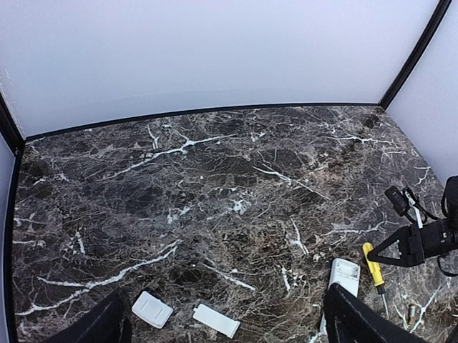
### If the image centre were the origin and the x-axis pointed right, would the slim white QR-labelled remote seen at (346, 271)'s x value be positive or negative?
Positive

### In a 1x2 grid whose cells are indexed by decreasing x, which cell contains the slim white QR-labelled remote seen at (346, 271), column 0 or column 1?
Column 0

